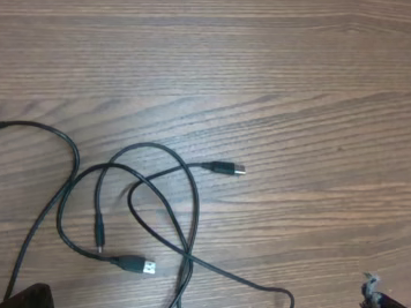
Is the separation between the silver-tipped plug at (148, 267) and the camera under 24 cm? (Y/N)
N
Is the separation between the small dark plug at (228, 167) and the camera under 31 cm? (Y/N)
N
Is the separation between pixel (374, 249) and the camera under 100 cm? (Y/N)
Y
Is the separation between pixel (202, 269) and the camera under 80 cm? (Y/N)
Y
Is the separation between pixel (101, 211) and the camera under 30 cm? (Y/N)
N
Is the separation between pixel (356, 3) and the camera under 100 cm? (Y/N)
Y
